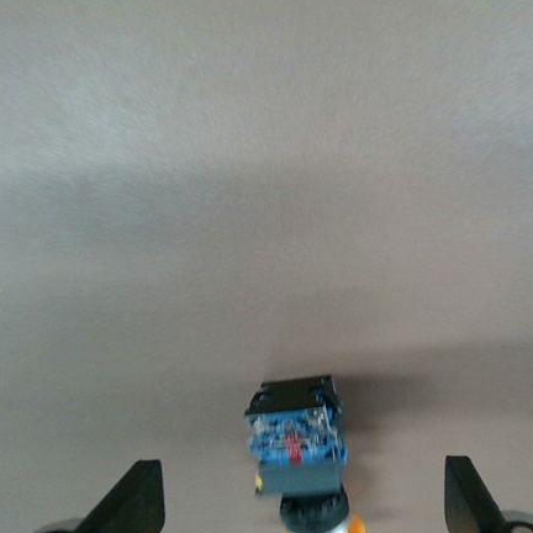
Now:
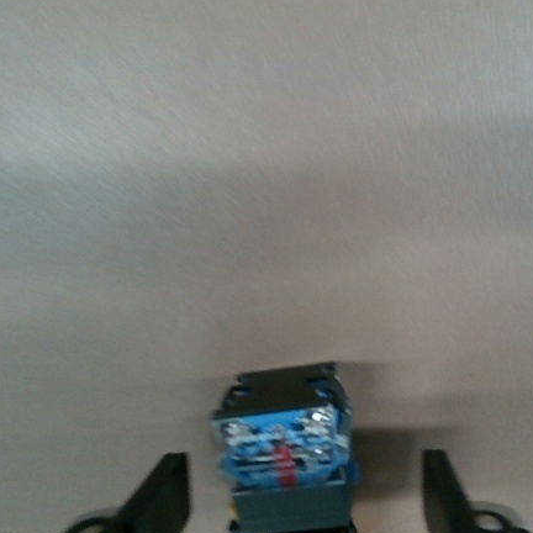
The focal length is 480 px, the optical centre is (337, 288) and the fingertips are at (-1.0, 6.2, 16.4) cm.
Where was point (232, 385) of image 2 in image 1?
[257, 391]
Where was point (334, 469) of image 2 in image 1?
[328, 451]
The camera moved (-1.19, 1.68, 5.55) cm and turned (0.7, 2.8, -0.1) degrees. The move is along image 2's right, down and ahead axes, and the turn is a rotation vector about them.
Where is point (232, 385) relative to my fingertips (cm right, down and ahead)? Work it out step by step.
Match in image 1: (257, 391)
Lens distortion: small
Without the rotation = (257, 391) rotated by (-0.7, -2.8, 0.1) degrees = (232, 398)
Parallax in y = 398 - 385 = 13 px
Pixels from centre = 398 - 288 = 110 px
Depth = (focal length * move down - pixels from centre * move ahead) / parallax = (480 * 1.68 - 110 * 5.55) / 13 = (806.4 - 610.5) / 13 = 195.9 / 13 = 15.1 cm
Right of the camera = (x - centre x) * depth / focal length = (232 - 337) * 15.1 / 480 = -3.3 cm
Down from the camera = (y - centre y) * depth / focal length = (385 - 288) * 15.1 / 480 = 3.1 cm
Offset = (right, down, depth) - fingertips = (-3.3, 3.1, 15.1) - (-1.0, 6.2, 16.4) = (-2.3, -3.1, -1.3) cm
Between the fingers? no
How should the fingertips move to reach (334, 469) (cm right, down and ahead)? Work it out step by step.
Match in image 1: (328, 451)
Lens distortion: small
Without the rotation = (328, 451) rotated by (-0.7, -2.8, 0.1) degrees = (304, 458)
Parallax in x = 304 - 334 = -30 px
Pixels from centre = 304 - 337 = -33 px
Depth = (focal length * move right - pixels from centre * move ahead) / parallax = (480 * (-1.19) - (-33) * 5.55) / (-30) = (-571.2 - (-183.15)) / (-30) = -388.05 / (-30) = 12.9 cm
Right of the camera = (x - centre x) * depth / focal length = (334 - 337) * 12.9 / 480 = -0.1 cm
Down from the camera = (y - centre y) * depth / focal length = (469 - 288) * 12.9 / 480 = 4.9 cm
Offset = (right, down, depth) - fingertips = (-0.1, 4.9, 12.9) - (-1.0, 6.2, 16.4) = (0.9, -1.3, -3.5) cm
Between the fingers? maybe
